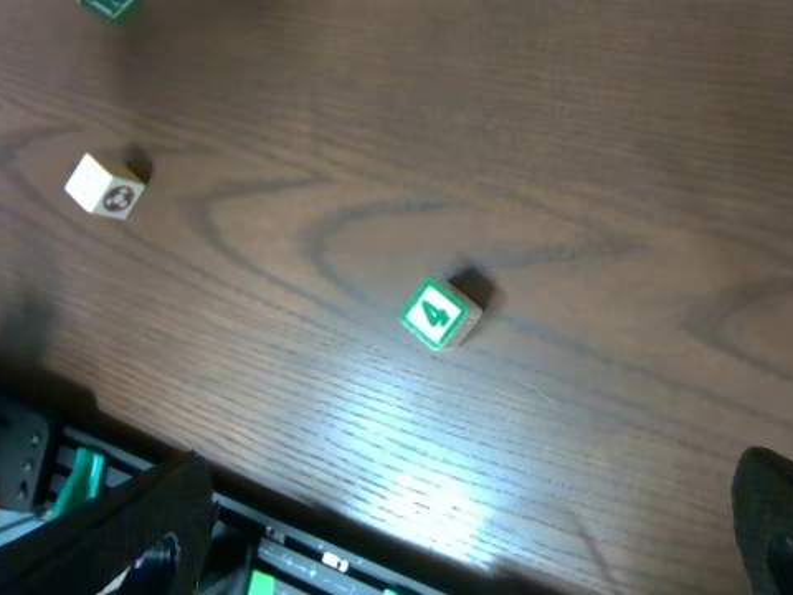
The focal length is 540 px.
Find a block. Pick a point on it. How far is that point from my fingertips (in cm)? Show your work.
Where the fingertips would meet: at (463, 492), depth: about 9.5 cm
Block: at (103, 187), depth: about 35.5 cm
Forward = object depth - fingertip depth = 35.5 - 9.5 = 26.0 cm
Right of the fingertips: about -24.1 cm
Down from the fingertips: about -10.7 cm
Total distance = sqrt(forward^2 + right^2 + down^2) = sqrt(26.0^2 + (-24.1)^2 + (-10.7)^2) = 37.0 cm
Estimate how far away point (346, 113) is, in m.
0.339
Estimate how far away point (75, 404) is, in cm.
39.1
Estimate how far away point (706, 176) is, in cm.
27.8
